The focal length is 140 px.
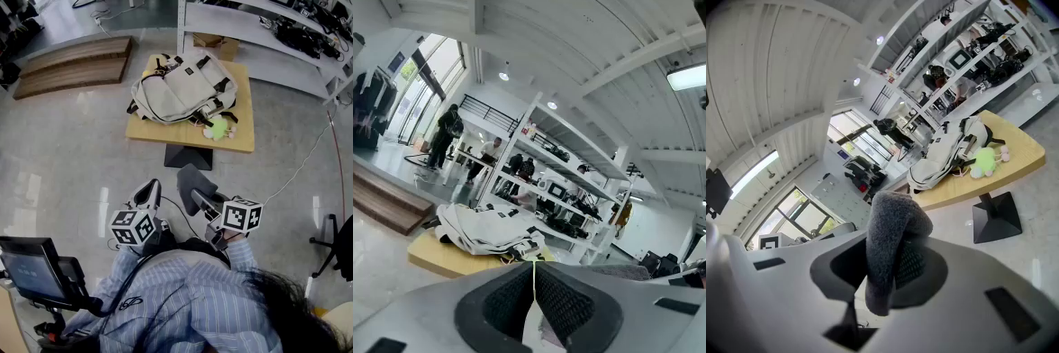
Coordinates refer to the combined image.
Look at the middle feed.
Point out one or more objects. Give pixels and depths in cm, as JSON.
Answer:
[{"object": "backpack", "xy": [488, 228], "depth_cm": 51.5}]

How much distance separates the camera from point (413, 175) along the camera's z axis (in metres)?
1.996

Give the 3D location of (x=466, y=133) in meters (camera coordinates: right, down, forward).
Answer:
(-3.298, -2.331, 6.856)

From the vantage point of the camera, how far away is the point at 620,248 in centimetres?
448.0

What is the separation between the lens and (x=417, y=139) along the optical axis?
4.636m

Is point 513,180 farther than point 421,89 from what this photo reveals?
No

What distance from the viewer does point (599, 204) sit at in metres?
2.449

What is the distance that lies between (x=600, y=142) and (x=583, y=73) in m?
5.722

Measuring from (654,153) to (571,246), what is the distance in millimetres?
2706

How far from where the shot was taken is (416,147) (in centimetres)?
453.7

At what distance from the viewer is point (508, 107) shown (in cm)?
695.7

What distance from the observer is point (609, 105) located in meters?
2.177

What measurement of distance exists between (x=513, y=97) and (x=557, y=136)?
624.2cm

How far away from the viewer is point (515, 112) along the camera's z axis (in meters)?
7.067

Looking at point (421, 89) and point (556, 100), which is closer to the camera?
point (421, 89)

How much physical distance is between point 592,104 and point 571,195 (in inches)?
66.93

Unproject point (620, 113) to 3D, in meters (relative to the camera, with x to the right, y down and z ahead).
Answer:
(1.670, -1.209, 2.178)

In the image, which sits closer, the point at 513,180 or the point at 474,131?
the point at 513,180
